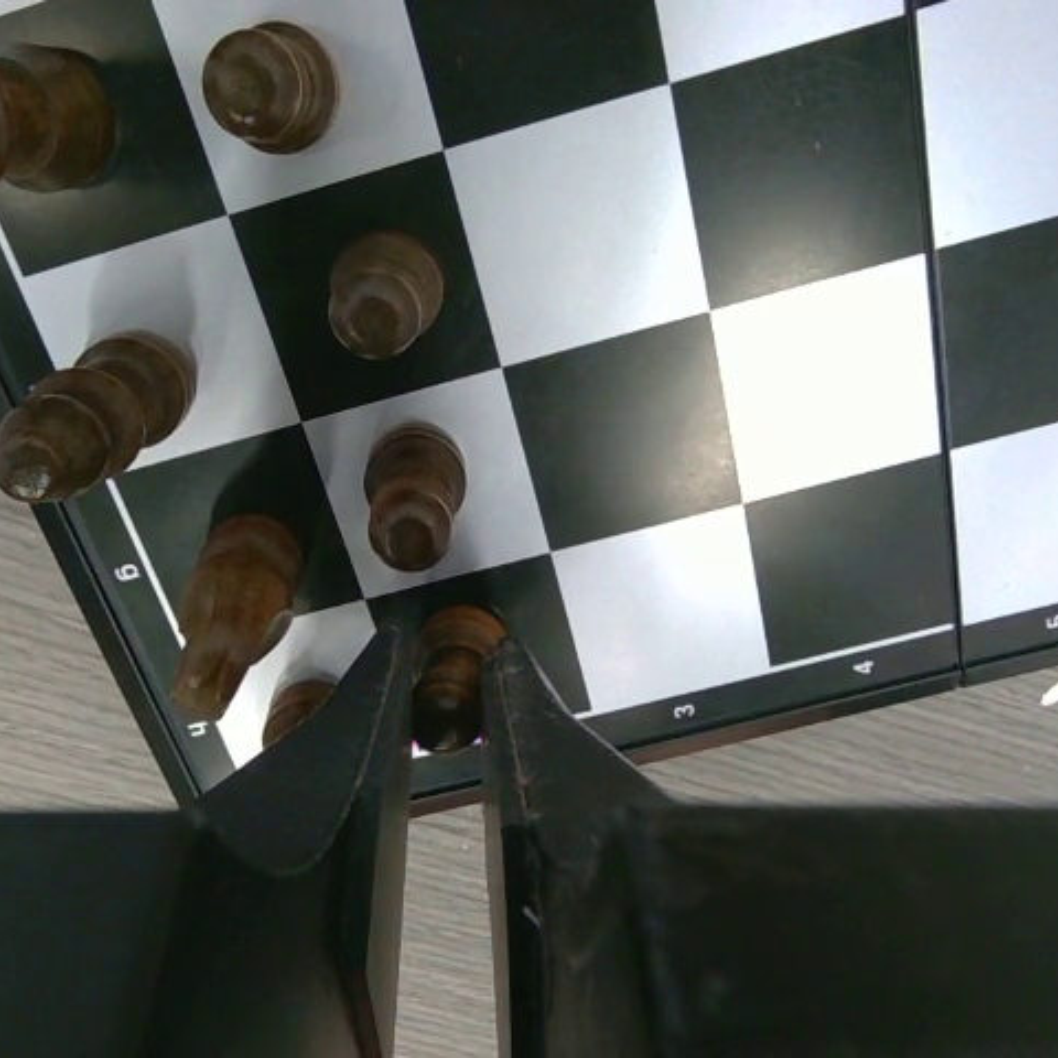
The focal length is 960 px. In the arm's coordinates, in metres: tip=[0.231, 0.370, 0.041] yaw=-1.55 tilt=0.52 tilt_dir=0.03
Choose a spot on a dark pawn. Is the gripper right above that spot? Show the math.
Dark pawn: pixel (106, 406)
Spot straight below the gripper: (443, 656)
Error right in the image: about -0.040 m
Error up in the image: about 0.044 m
Image right, in the arm's axes = (cos(yaw), sin(yaw)) = (cos(-1.55), sin(-1.55)) = (0.021, -1.000)
Image up, in the arm's axes = (-sin(yaw), cos(yaw)) = (1.000, 0.021)
Move = error right * image right + error up * image up = -0.040 * (0.021, -1.000) + 0.044 * (1.000, 0.021) = (0.043, 0.041) m
Target = tip + move = (0.231, 0.370) + (0.043, 0.041) = (0.274, 0.411) m
Distance to move = sqrt(0.043^2 + 0.041^2) = 0.059 m
Lined up (within 0.02 m)? 0.059 >= 0.02, so no
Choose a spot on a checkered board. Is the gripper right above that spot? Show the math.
Checkered board: pixel (904, 369)
Spot straight below the gripper: (443, 656)
Error right in the image: about 0.070 m
Error up in the image: about 0.043 m
Image right, in the arm's axes = (cos(yaw), sin(yaw)) = (cos(-1.55), sin(-1.55)) = (0.021, -1.000)
Image up, in the arm's axes = (-sin(yaw), cos(yaw)) = (1.000, 0.021)
Move = error right * image right + error up * image up = 0.070 * (0.021, -1.000) + 0.043 * (1.000, 0.021) = (0.044, -0.069) m
Target = tip + move = (0.231, 0.370) + (0.044, -0.069) = (0.275, 0.301) m
Distance to move = sqrt(0.044^2 + (-0.069)^2) = 0.082 m
Lined up (within 0.02 m)? 0.082 >= 0.02, so no
